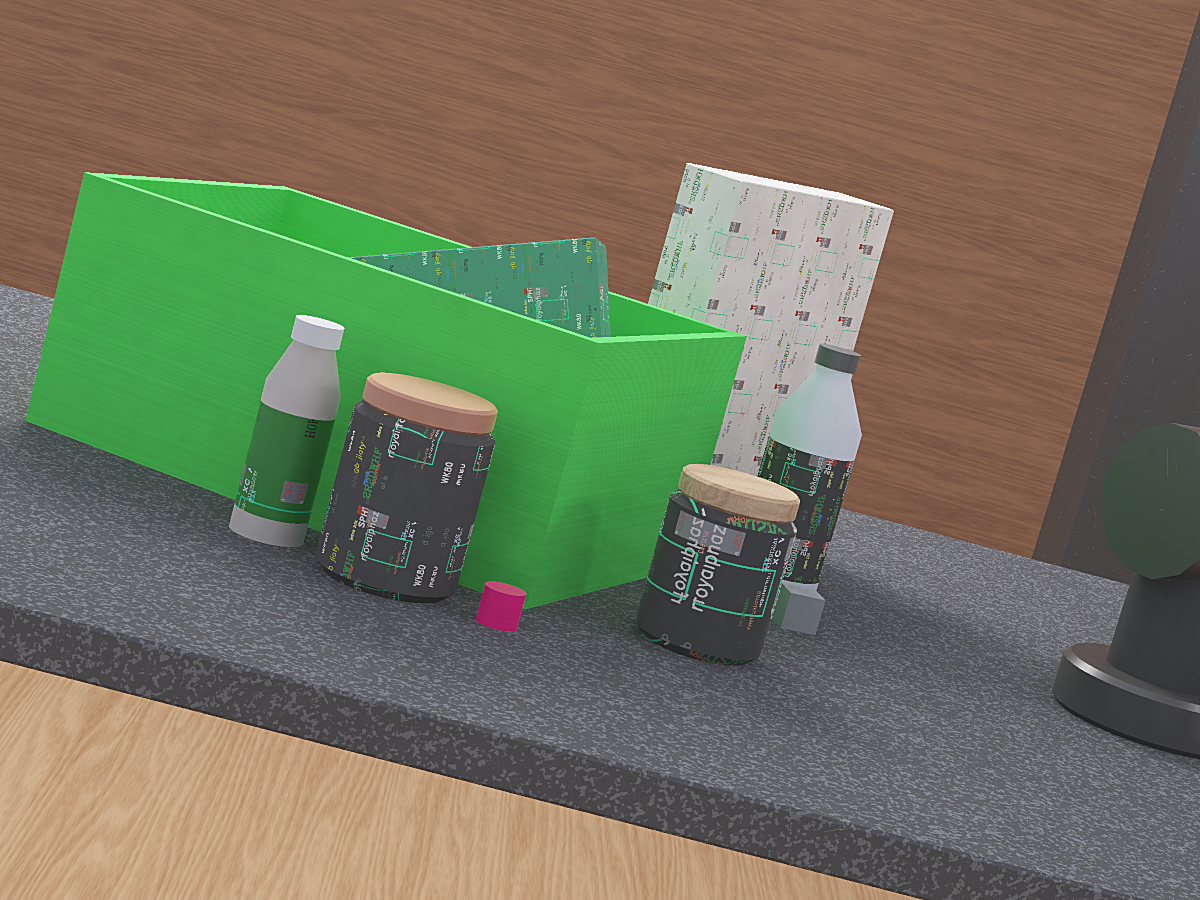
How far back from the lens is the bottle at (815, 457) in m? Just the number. 1.83
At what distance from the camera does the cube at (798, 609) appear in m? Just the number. 1.77
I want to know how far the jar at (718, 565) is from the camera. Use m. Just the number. 1.60
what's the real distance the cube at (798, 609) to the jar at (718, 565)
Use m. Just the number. 0.18
